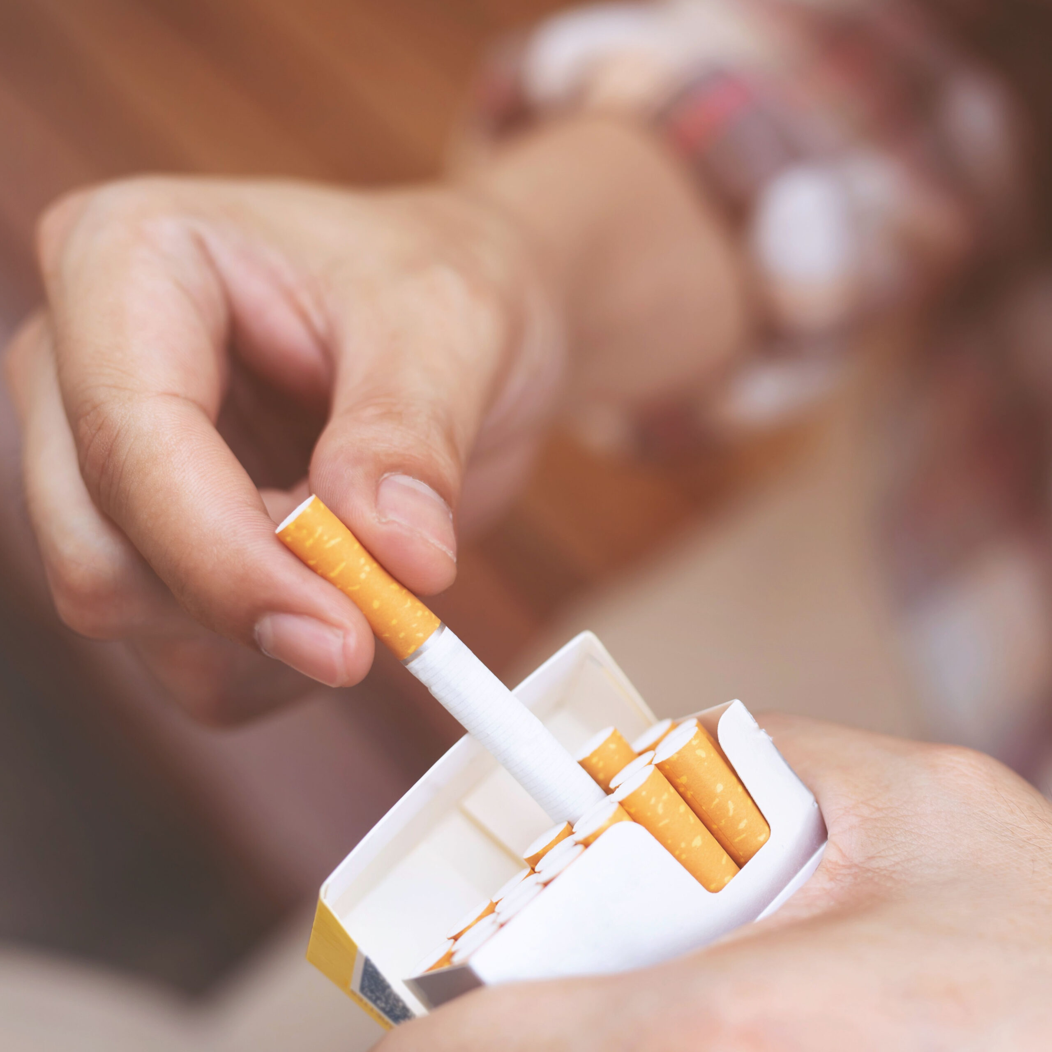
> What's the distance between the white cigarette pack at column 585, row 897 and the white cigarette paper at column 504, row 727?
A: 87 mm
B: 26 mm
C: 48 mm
B
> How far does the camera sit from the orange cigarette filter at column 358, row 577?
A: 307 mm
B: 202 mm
B
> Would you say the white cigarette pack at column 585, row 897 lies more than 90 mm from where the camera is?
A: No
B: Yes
B
